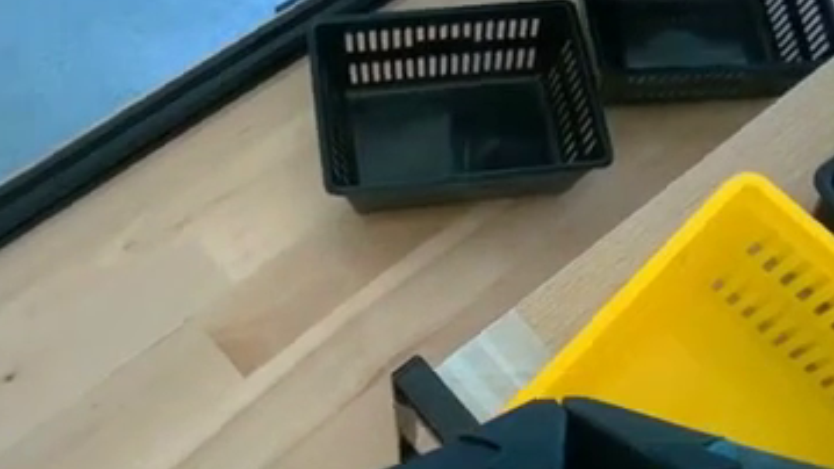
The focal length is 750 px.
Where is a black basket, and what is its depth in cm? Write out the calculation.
Pixel: (458, 96)
Edges: (451, 9), (469, 199)
Apparent size = sqrt((469 - 451)^2 + (199 - 9)^2) = 191 px
Physical size: about 11.4 cm
Distance from the camera = focal length * physical size / apparent size = 750 * 11.4 / 191 = 44.8 cm
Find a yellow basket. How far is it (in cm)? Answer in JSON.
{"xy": [756, 342], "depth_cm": 26.2}
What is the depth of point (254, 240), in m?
0.433
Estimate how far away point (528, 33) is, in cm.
45.5
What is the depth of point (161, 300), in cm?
41.5
